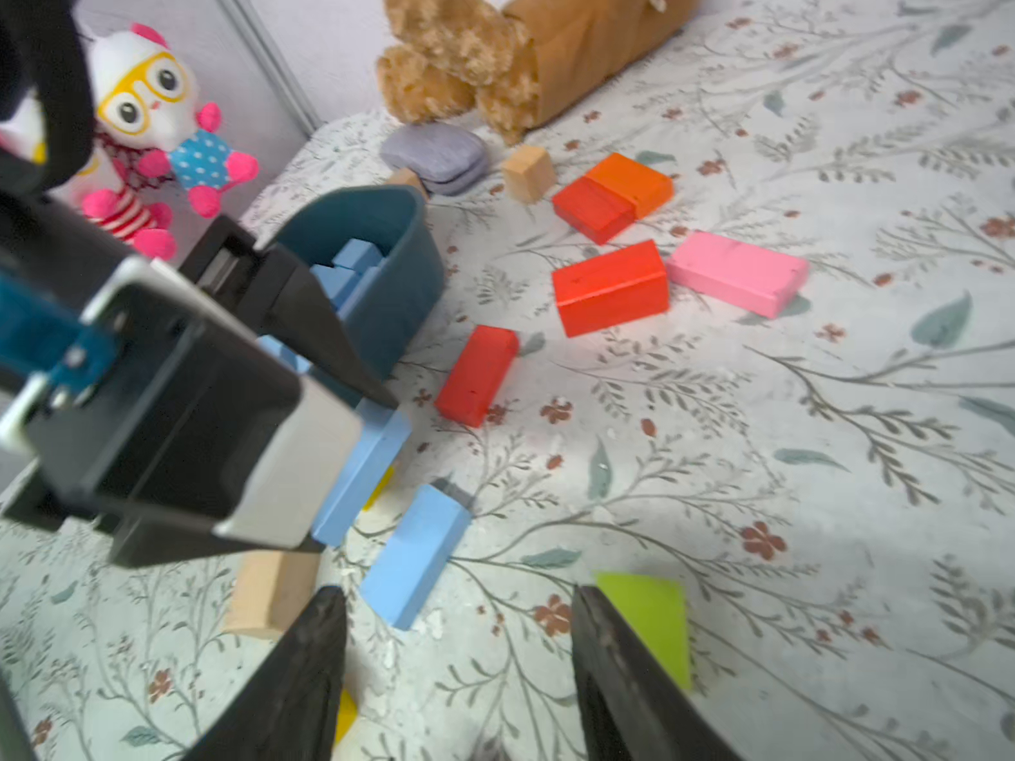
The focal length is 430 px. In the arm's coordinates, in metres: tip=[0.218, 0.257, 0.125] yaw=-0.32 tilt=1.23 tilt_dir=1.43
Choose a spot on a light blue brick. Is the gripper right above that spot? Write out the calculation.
Light blue brick: pixel (406, 572)
Going straight down, the gripper lands at: (584, 687)
Error right in the image ≈ -0.074 m
Error up in the image ≈ 0.044 m
Image right, in the arm's axes = (cos(yaw), sin(yaw)) = (cos(-0.32), sin(-0.32)) = (0.949, -0.315)
Image up, in the arm's axes = (-sin(yaw), cos(yaw)) = (0.315, 0.949)
Move = error right · image right + error up · image up = -0.074 · (0.949, -0.315) + 0.044 · (0.315, 0.949) = (-0.056, 0.065) m
Goal = tip + move = (0.218, 0.257) + (-0.056, 0.065) = (0.162, 0.322) m
Distance to move = √((-0.056)² + 0.065²) = 0.086 m
Lined up (within 0.02 m)? 0.086 ≥ 0.02, so no
